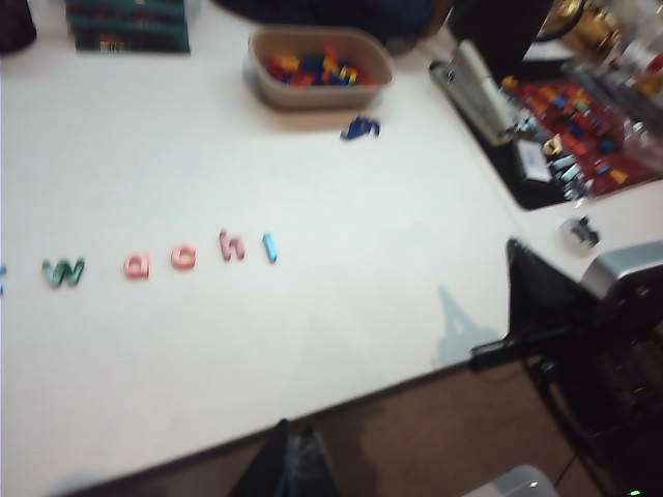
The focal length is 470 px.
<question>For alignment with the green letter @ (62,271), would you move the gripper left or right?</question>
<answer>Left.</answer>
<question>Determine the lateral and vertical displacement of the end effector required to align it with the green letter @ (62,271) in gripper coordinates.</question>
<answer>232 mm left; 135 mm down.</answer>
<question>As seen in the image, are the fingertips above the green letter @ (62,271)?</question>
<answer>No.</answer>
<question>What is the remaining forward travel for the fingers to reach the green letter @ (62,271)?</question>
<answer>Around 280 mm.</answer>
